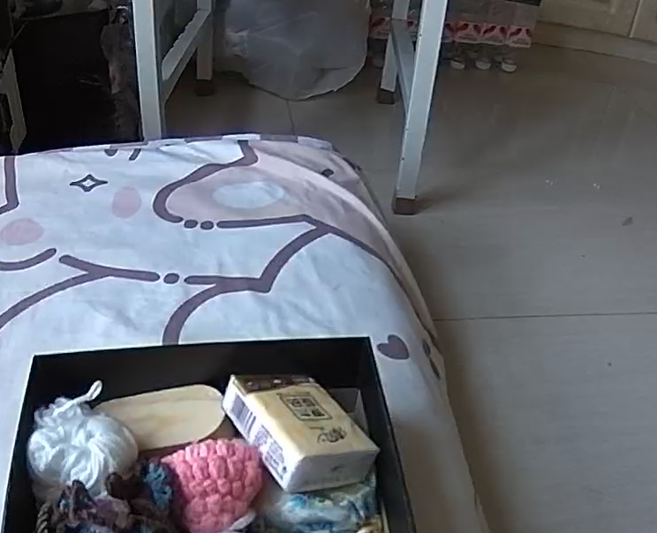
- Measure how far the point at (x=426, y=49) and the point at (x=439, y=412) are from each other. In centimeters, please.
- about 48.7 centimeters
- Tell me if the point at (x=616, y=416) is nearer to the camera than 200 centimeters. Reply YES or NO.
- YES
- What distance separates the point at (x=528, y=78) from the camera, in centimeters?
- about 138.1 centimeters
